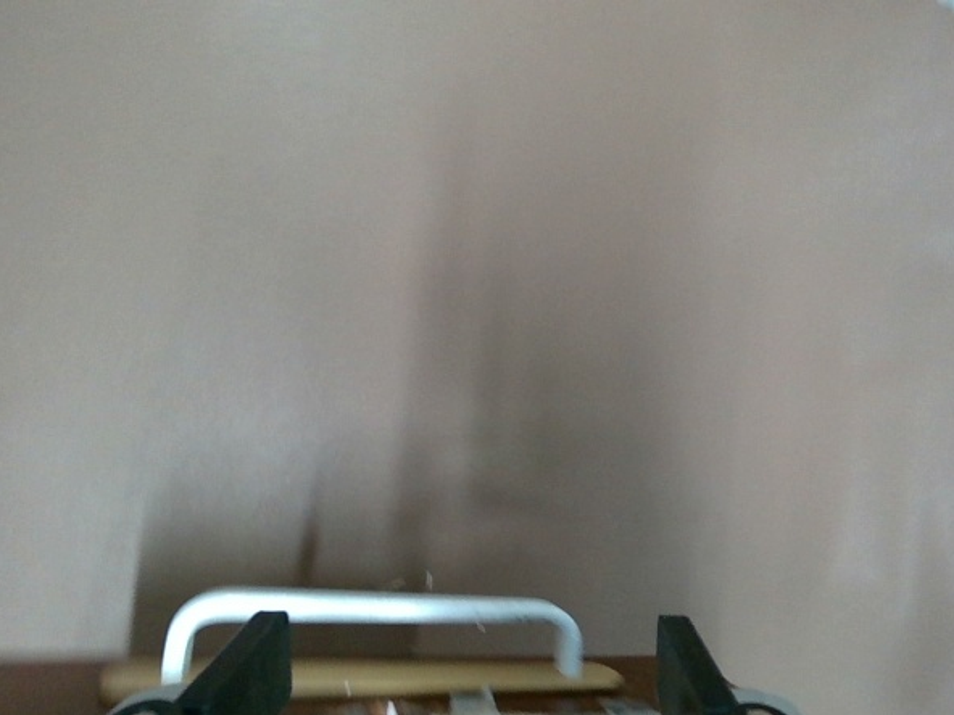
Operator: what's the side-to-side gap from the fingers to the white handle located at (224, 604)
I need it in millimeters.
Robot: left 123
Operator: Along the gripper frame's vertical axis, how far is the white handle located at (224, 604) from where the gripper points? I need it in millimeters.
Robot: down 45
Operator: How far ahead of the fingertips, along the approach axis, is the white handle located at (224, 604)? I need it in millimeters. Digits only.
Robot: 117
